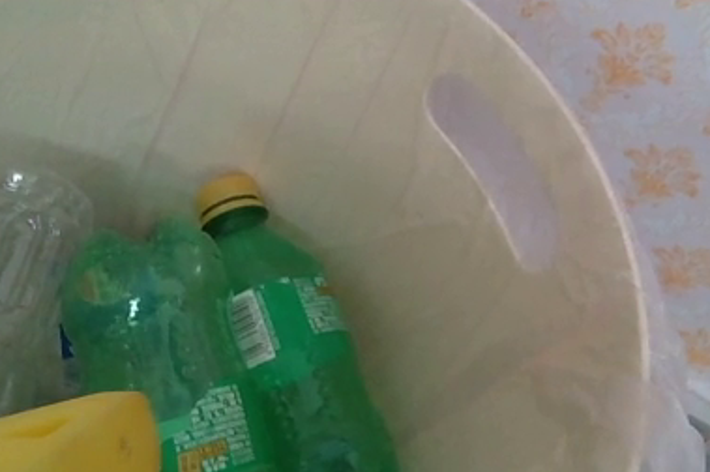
**Would a person facing the camera need to reach to their right to get the bin at (118, 2)?**
yes

**In a selfie-style mirrored version of this photo, is the bin at (118, 2) on the right side?**
yes

